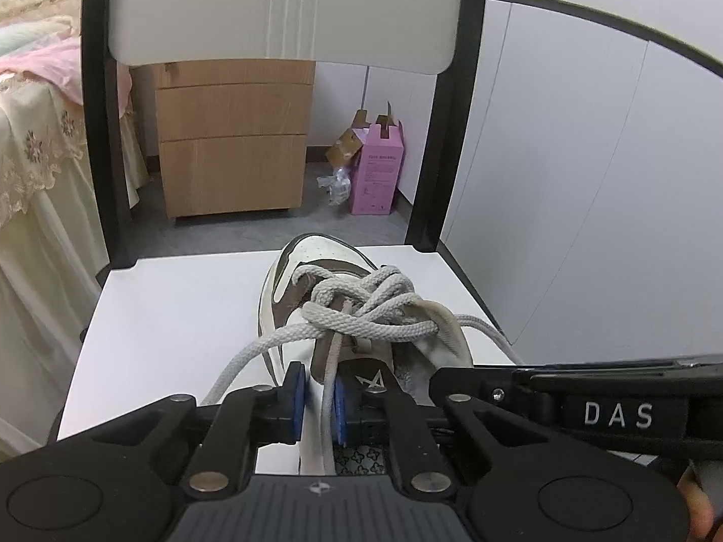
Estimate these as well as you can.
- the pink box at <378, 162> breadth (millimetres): 152
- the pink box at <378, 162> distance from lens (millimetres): 1089
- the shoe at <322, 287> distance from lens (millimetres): 176
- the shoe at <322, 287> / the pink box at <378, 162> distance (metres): 0.998
